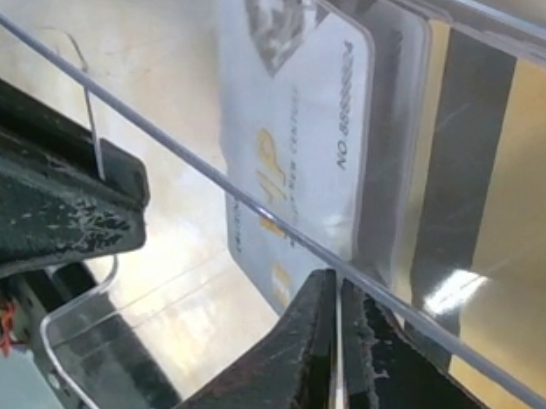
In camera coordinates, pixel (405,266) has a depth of 139 millimetres.
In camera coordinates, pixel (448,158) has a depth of 127 millimetres.
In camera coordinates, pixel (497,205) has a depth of 123 millimetres.
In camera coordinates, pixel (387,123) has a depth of 132 millimetres.
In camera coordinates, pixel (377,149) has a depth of 135 millimetres.
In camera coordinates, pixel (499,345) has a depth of 131 millimetres.
